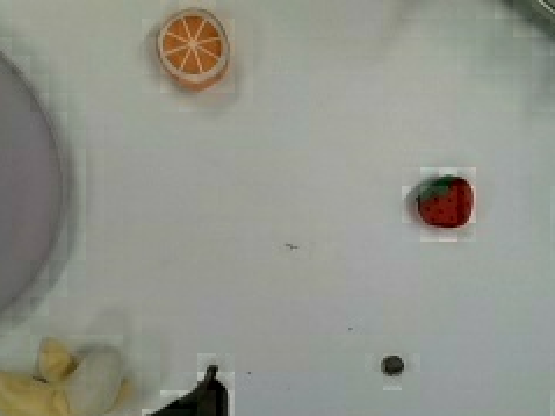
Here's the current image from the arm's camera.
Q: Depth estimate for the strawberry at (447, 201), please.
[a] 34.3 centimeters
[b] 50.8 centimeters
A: [b]
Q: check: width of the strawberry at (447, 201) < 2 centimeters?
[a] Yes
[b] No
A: [b]
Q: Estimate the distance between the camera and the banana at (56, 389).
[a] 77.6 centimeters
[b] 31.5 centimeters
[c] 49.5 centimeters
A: [c]
